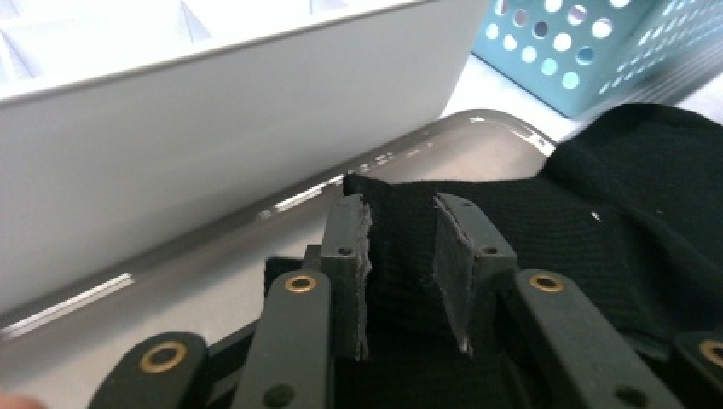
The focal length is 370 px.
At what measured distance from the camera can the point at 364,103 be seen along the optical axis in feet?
0.482

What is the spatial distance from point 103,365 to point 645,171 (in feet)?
0.845

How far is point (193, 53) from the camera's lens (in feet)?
0.296

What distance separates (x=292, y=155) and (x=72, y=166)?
2.75 inches

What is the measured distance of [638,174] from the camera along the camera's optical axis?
0.196 m

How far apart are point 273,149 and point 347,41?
45 millimetres

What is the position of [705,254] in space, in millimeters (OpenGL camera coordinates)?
(156, -23, -167)

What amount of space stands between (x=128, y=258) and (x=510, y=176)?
0.171 metres

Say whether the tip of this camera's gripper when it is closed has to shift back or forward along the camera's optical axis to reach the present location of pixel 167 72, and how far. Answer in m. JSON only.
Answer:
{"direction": "back", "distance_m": 0.024}

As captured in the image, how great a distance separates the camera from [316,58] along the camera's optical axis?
0.115m

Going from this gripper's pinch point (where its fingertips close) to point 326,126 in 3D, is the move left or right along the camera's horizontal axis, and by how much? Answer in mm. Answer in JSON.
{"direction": "left", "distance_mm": 23}

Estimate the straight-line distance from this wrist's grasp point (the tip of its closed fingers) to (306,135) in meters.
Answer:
0.053

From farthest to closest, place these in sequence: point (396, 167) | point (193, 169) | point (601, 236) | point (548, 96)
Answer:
1. point (548, 96)
2. point (396, 167)
3. point (601, 236)
4. point (193, 169)

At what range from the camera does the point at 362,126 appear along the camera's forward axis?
0.523 ft

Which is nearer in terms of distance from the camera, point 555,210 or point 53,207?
point 53,207

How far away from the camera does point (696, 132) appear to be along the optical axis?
220 millimetres

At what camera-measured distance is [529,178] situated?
0.606 feet

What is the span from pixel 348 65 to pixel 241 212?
71 mm

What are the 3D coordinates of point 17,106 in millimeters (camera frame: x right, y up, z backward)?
(-71, 20, -76)

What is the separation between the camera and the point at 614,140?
21.3 centimetres

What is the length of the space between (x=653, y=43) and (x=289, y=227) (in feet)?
0.735

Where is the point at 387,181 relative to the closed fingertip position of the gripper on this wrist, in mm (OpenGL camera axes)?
(2, 18, -60)

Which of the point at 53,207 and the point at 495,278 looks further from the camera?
the point at 53,207

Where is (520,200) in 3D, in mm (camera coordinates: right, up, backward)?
(73, 2, -170)

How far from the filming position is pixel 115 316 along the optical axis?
0.124 metres

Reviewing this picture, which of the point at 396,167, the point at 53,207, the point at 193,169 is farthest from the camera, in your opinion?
the point at 396,167

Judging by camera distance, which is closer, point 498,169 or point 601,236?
point 601,236
